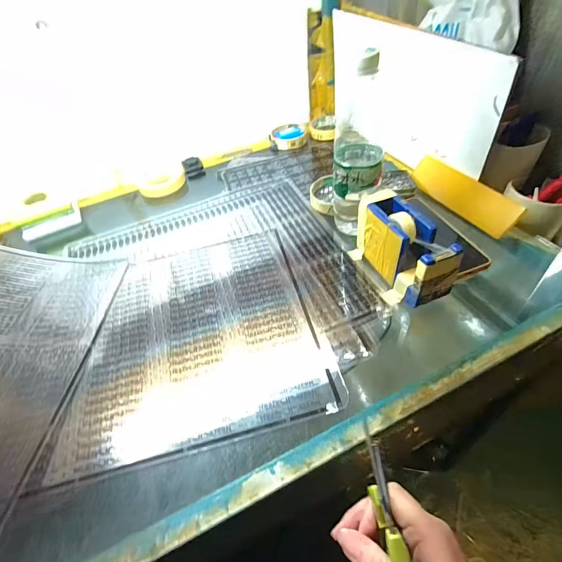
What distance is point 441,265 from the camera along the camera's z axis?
329 millimetres

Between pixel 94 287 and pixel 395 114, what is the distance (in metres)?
0.584

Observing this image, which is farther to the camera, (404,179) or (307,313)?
(404,179)

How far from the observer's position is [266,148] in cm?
72.9

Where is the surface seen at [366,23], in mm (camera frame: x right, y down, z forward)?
(153, -456, 575)

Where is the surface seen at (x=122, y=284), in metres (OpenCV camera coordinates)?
(-0.229, 0.005, 0.467)

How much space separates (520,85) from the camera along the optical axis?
51.1 centimetres

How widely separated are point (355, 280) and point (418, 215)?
0.356 feet

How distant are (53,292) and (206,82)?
2.210ft

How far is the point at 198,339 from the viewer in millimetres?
384

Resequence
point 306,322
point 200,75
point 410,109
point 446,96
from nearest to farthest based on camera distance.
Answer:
point 306,322 → point 446,96 → point 410,109 → point 200,75

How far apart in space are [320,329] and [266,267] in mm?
130

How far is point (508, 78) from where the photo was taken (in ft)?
1.263

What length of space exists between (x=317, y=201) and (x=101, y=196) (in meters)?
0.457

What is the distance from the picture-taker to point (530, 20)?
470 millimetres

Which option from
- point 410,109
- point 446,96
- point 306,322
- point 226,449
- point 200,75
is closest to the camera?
point 226,449

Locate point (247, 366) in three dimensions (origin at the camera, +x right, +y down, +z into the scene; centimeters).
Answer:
(-3.7, 9.5, 35.8)

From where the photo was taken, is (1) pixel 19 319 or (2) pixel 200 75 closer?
(1) pixel 19 319

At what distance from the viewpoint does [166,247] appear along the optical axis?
0.518 metres

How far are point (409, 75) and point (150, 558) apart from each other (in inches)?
27.40

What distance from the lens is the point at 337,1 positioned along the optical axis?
0.637 meters

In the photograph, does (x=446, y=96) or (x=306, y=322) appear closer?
(x=306, y=322)

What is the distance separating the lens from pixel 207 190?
64.1cm
